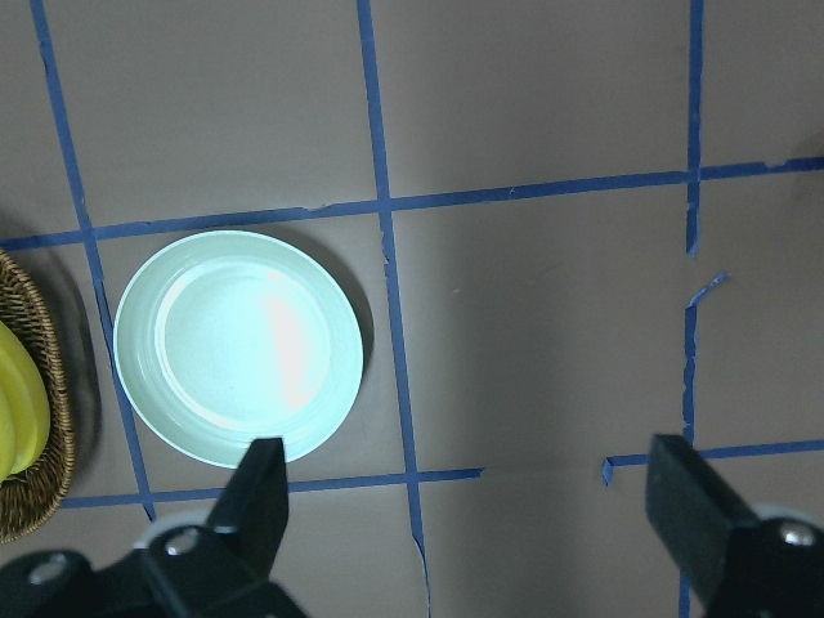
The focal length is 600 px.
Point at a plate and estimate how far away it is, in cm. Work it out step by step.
Position in the image: (238, 346)
Edges: (115, 361), (359, 333)
Apparent size = √((359 − 115)² + (361 − 333)²) = 246 px
Physical size ≈ 19.6 cm
Depth = focal length × physical size ÷ apparent size = 600 × 19.6 ÷ 246 = 47.8 cm
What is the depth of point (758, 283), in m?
0.482
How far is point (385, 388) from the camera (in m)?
0.506
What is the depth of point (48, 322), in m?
0.465
